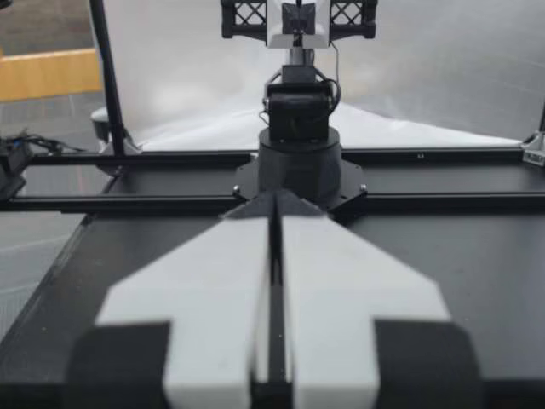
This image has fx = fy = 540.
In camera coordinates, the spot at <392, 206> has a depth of 81 cm.
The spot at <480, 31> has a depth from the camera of 103 cm.
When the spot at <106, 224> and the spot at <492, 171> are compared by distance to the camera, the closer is the spot at <106, 224>.
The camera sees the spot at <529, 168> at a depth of 93 cm.
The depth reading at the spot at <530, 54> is 100 cm.
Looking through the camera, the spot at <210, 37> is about 105 cm away.
